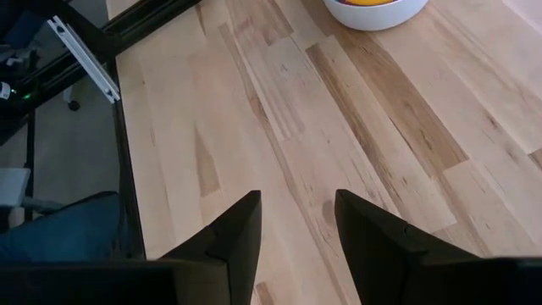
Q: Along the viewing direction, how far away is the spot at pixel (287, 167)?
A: Maybe 34.3cm.
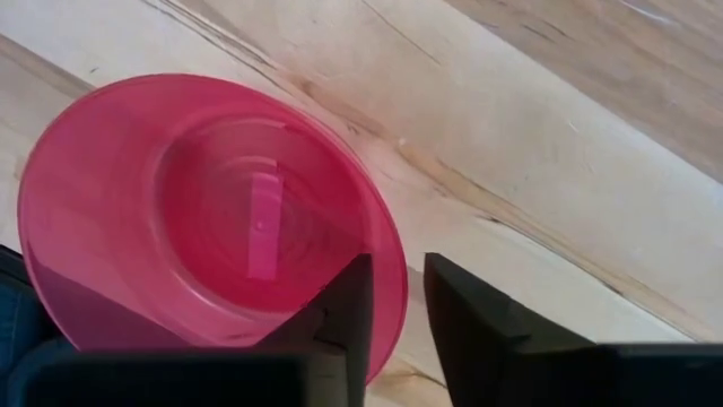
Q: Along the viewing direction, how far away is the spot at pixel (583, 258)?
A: Maybe 15.5cm.
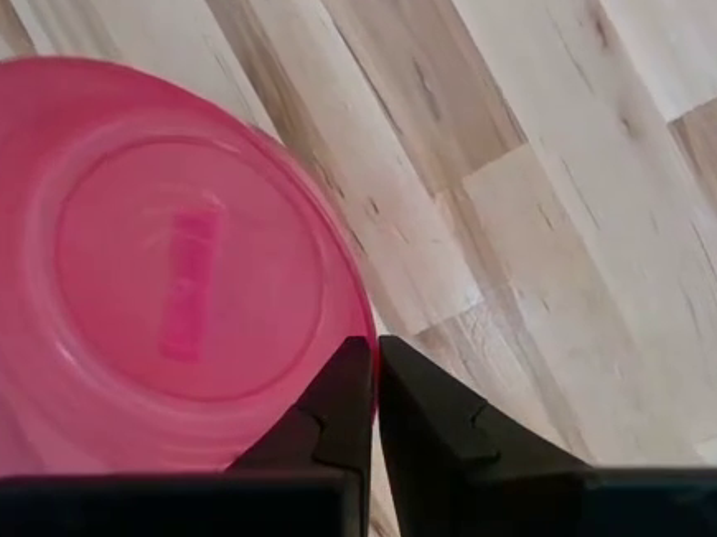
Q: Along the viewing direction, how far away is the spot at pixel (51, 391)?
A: Maybe 13.8cm.
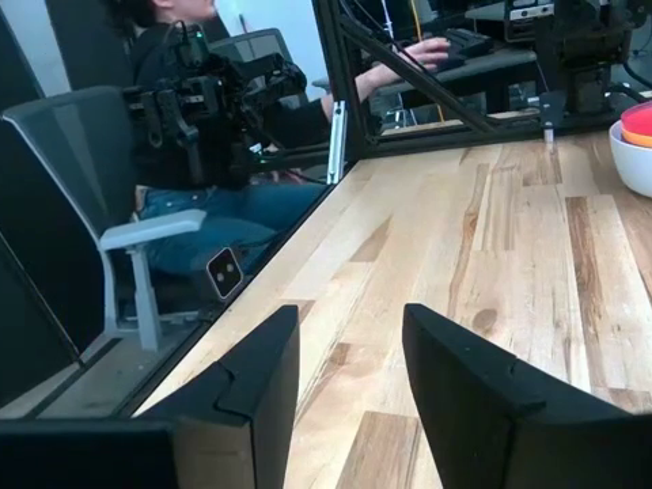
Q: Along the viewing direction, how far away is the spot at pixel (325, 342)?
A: Maybe 36.8cm.
